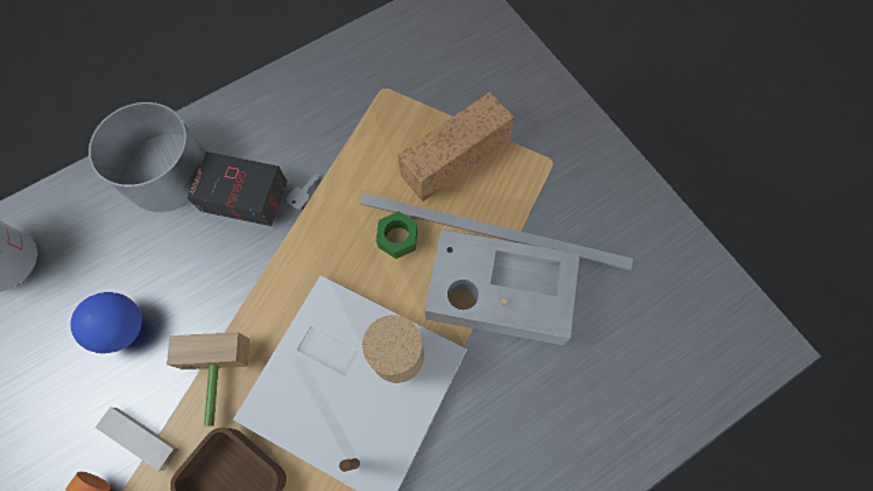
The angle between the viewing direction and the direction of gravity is 20 degrees.
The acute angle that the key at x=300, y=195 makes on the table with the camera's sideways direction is 53 degrees.
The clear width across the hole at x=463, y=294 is 29 mm.
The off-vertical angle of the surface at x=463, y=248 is 90 degrees.
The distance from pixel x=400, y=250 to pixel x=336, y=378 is 134 mm.
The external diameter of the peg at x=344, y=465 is 9 mm.
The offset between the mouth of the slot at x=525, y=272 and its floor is 14 mm.
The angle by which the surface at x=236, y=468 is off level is 0 degrees.
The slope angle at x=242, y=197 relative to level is 0 degrees.
